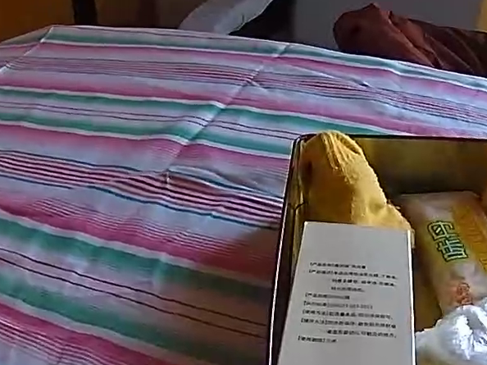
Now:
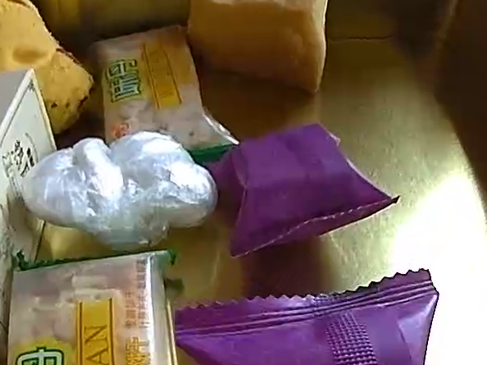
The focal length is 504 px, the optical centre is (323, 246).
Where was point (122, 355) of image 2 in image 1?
out of view
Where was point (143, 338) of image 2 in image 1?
out of view
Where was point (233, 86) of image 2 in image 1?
out of view
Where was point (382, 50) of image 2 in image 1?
out of view
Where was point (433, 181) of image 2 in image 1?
out of view
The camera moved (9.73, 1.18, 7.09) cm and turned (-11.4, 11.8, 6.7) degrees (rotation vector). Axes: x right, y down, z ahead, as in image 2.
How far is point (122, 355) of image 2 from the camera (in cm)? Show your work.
Match in image 1: out of view, so can't triangulate
Estimated depth ≈ 12.9 cm
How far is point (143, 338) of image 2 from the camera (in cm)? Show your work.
Match in image 1: out of view, so can't triangulate
Estimated depth ≈ 13.4 cm
